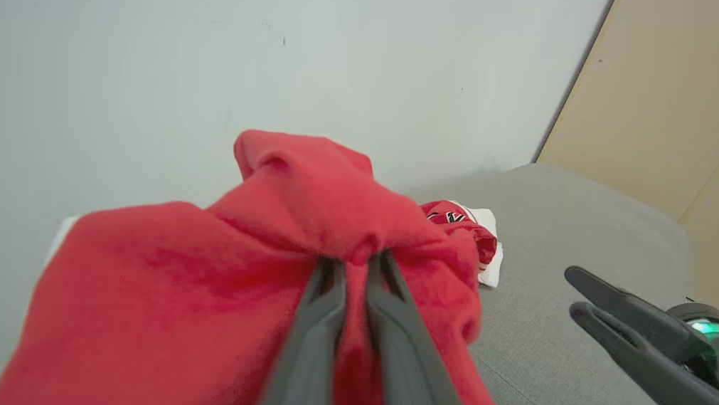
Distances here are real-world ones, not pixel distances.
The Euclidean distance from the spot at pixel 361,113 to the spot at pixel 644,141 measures 134.7cm.
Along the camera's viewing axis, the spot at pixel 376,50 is 65.7cm out.
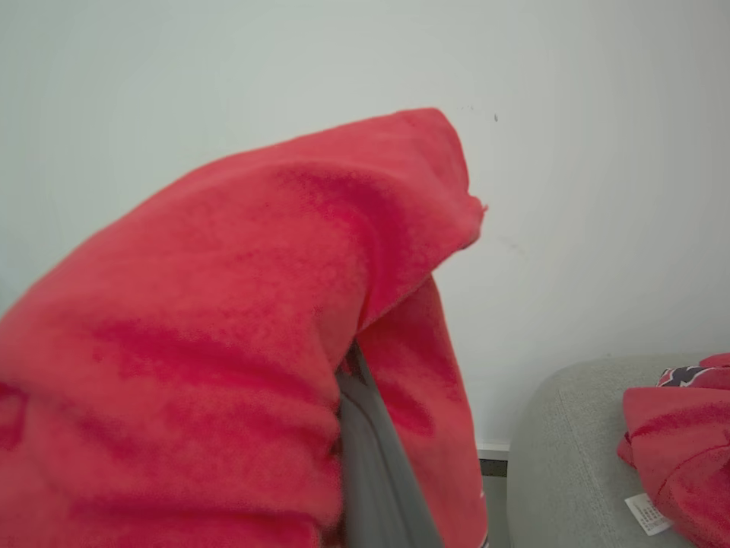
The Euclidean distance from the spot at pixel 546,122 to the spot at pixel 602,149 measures 7.2cm.
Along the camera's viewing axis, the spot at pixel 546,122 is 46.7cm out.
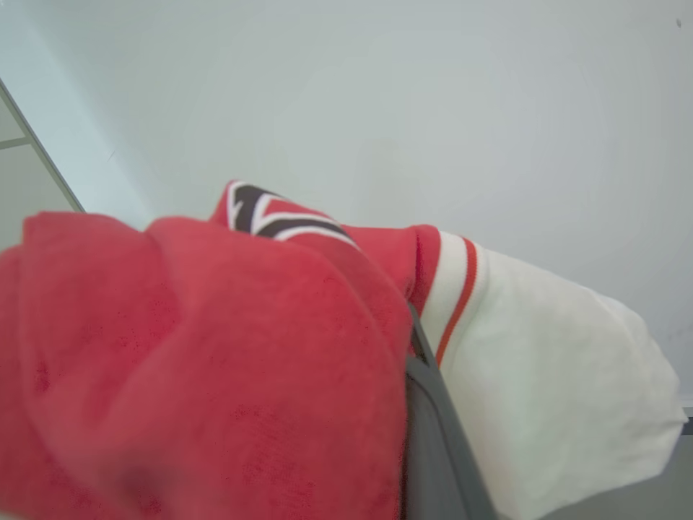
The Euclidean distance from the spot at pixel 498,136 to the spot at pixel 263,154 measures 41.8cm.
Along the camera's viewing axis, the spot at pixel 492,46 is 41.7cm out.
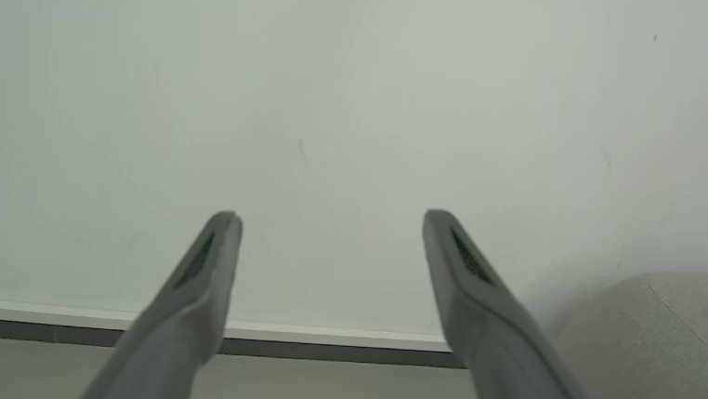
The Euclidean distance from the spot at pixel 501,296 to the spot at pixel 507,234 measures 65.9cm.
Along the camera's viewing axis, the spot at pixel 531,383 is 6.7cm out.
